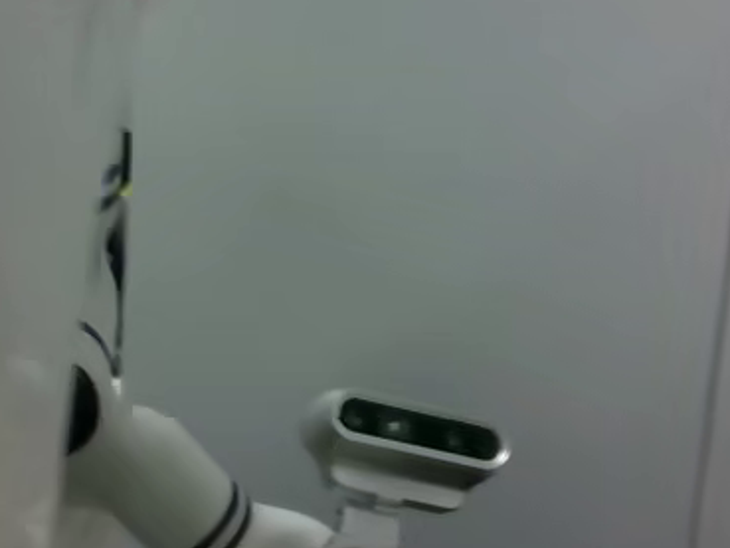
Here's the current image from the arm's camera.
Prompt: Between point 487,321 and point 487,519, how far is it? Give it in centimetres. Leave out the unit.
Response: 13.4

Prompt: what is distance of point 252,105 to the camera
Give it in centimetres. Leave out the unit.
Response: 76.9

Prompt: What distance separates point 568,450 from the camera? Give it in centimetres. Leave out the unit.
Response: 79.9

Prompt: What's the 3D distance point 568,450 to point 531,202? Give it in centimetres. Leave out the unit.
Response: 16.5

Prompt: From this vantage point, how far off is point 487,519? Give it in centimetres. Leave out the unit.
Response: 80.8

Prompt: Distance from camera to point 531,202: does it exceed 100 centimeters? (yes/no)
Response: no

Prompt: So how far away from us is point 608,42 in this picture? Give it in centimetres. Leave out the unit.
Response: 76.3

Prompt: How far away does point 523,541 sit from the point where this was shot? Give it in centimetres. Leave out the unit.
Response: 81.0

